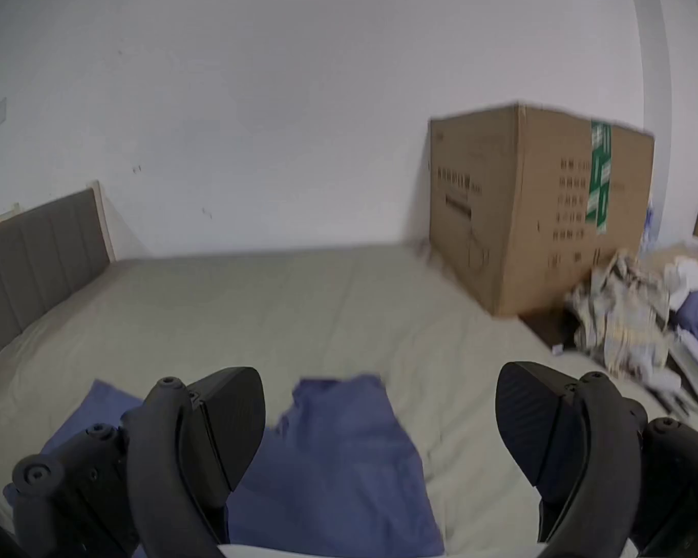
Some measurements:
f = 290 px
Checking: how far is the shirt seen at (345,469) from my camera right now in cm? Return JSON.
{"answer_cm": 35.4}
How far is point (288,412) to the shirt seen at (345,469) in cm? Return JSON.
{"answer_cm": 13.0}
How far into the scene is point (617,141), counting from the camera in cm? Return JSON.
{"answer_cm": 45.2}
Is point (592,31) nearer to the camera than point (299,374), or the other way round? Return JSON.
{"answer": "point (299,374)"}
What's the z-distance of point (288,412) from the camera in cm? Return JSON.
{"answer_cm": 43.5}
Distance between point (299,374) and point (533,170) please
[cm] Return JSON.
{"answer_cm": 62.9}
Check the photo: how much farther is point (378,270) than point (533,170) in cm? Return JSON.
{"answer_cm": 45.8}
